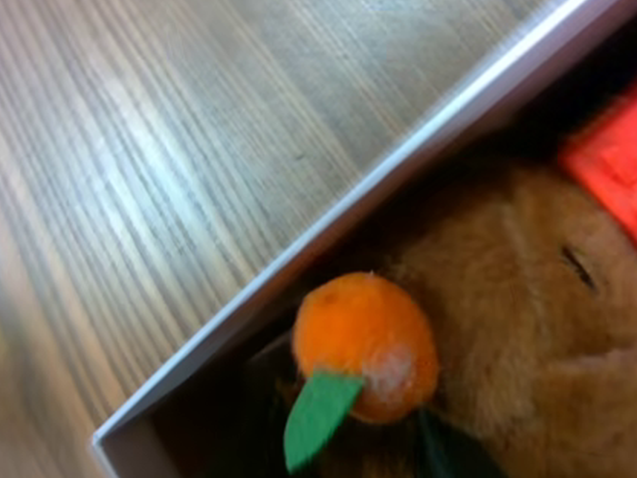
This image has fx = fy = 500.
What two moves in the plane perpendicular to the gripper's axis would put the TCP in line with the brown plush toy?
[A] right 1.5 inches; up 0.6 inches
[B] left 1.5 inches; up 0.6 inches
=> A
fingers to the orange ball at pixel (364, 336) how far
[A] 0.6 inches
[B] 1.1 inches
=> B
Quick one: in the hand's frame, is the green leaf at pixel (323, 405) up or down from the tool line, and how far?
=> up 0.8 inches
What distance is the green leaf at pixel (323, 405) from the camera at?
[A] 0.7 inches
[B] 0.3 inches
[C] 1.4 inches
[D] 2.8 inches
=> D
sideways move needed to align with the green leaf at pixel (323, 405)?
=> left 0.2 inches
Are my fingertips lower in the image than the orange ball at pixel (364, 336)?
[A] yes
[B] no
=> A
